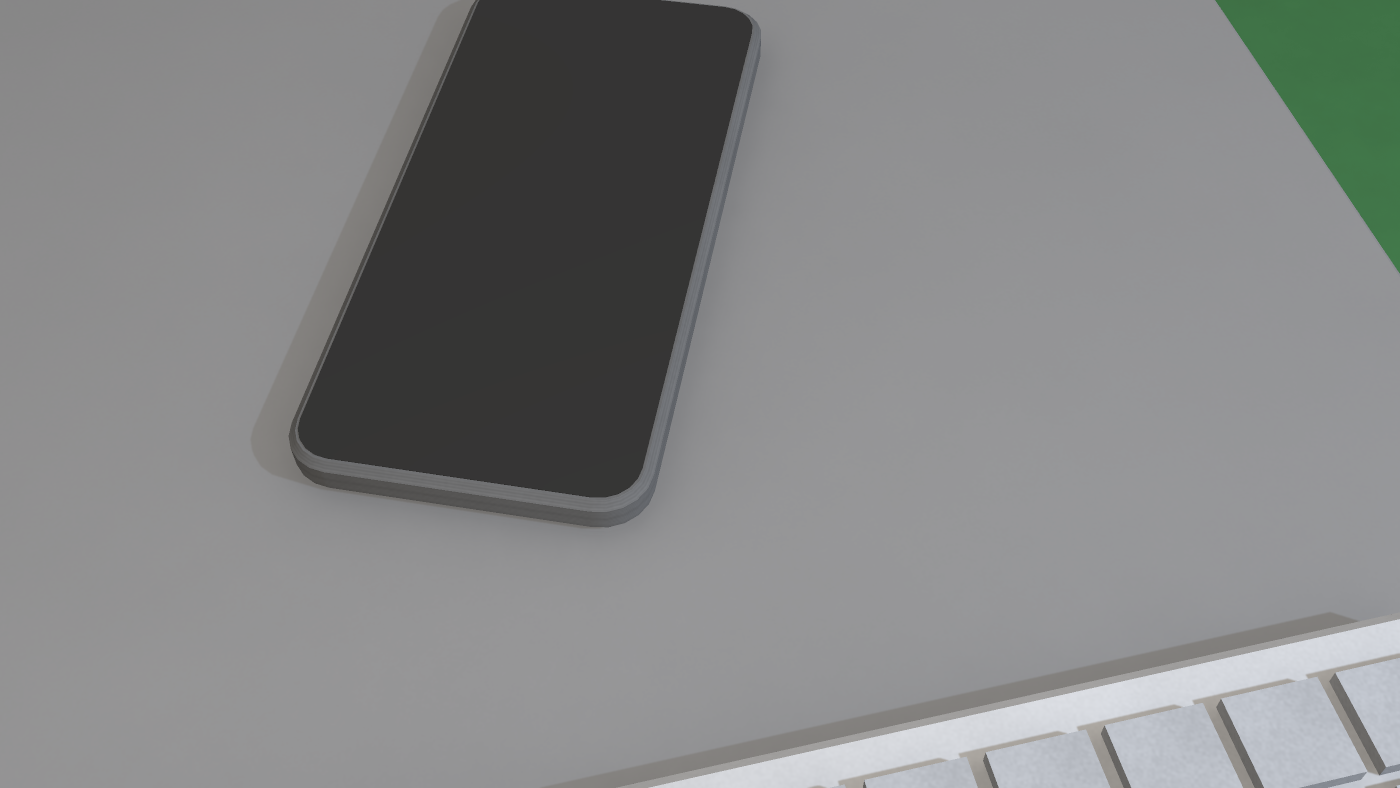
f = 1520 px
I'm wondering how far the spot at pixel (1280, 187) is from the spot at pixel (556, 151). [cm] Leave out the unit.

15.4

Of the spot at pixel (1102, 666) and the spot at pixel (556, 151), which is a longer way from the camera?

spot at pixel (556, 151)

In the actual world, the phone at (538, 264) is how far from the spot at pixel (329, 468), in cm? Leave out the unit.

5.9

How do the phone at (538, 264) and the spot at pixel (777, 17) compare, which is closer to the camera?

phone at (538, 264)

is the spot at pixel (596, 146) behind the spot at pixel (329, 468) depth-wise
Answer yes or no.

Yes

